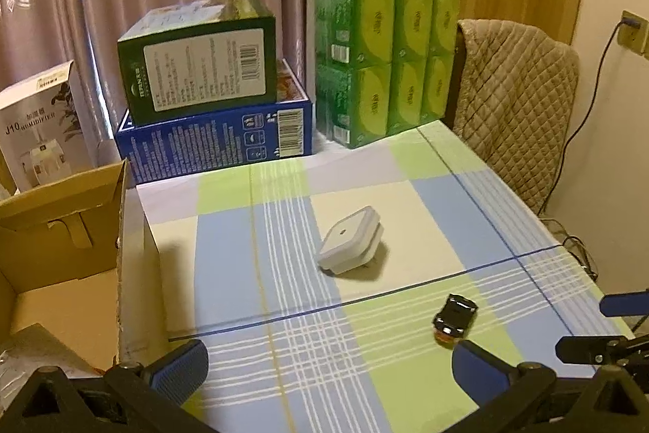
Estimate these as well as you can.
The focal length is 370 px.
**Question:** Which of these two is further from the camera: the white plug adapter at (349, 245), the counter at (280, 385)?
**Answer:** the white plug adapter

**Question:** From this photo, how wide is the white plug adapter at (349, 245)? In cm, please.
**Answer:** 7.3 cm

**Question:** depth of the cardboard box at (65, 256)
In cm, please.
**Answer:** 33.7 cm

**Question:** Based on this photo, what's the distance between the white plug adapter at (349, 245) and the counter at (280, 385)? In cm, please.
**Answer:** 14.2 cm

